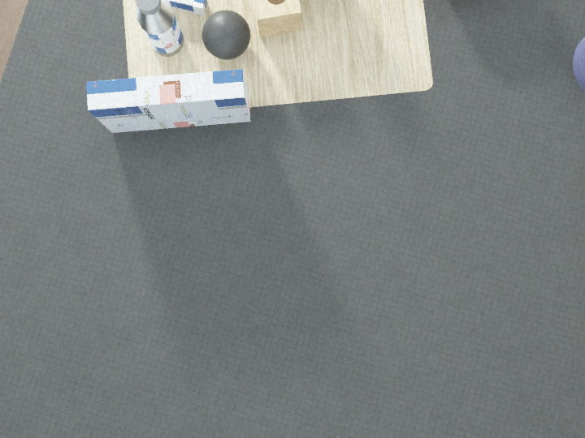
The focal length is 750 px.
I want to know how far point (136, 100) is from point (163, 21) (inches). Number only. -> 4.4
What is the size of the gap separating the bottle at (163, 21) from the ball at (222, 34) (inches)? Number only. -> 1.2
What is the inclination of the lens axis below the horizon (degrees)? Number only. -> 83
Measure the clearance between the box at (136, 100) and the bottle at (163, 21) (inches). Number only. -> 2.6
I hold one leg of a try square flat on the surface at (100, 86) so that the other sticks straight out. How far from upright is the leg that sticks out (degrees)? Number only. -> 0
